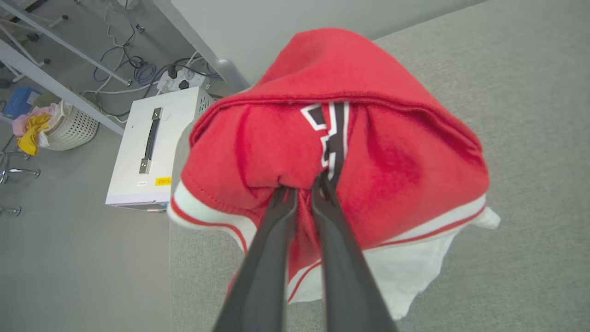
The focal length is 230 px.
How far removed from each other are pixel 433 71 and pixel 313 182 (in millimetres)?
241

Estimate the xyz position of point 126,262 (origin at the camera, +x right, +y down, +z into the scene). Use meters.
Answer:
(-0.572, 0.353, 0.739)

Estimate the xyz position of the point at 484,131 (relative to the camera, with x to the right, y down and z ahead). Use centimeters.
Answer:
(18.2, -2.6, 21.0)

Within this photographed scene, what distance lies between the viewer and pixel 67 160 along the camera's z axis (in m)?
1.020

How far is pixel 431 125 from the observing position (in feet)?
0.308

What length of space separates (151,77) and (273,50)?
0.773 metres

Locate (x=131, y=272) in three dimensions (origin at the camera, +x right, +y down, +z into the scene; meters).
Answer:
(-0.541, 0.379, 0.722)

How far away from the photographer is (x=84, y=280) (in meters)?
0.771

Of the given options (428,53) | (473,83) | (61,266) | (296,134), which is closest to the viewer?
(296,134)

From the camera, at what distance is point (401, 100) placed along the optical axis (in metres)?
0.089

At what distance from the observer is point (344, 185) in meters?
0.096

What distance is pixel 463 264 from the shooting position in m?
0.183

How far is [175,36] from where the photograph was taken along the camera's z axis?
3.586 ft

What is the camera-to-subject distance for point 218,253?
10.27 inches

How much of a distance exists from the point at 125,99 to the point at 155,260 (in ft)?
2.476

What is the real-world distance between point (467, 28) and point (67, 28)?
2.365m

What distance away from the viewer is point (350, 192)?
0.097 m

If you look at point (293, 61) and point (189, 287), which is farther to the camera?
point (189, 287)

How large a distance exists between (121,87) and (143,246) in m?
0.781

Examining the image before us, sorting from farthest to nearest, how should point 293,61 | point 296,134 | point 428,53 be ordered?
point 428,53, point 293,61, point 296,134

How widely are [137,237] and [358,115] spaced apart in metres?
0.925

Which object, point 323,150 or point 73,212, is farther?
point 73,212

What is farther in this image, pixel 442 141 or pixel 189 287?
pixel 189 287
